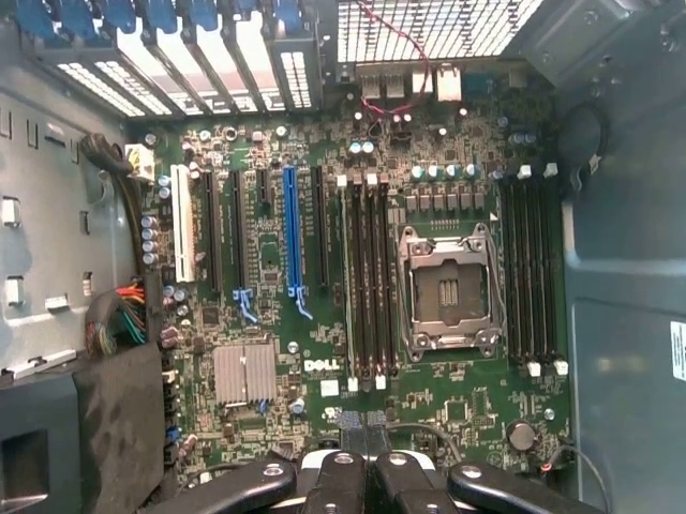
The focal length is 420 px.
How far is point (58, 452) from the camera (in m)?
0.20
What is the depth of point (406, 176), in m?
0.33
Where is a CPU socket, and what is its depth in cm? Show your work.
Position in the image: (448, 311)
Opposite edges: (446, 237), (452, 348)
Size in the image = √((452 − 446)² + (348 − 237)²) = 111 px
Physical size ≈ 8.5 cm
Depth = focal length × physical size ÷ size in the image = 420 × 8.5 ÷ 111 = 32.2 cm
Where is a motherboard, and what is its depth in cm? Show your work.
Position in the image: (356, 261)
Opposite edges: (166, 296), (562, 279)
Size in the image = √((562 − 166)² + (296 − 279)²) = 396 px
Physical size ≈ 30.3 cm
Depth = focal length × physical size ÷ size in the image = 420 × 30.3 ÷ 396 = 32.1 cm
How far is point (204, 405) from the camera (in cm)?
32.2
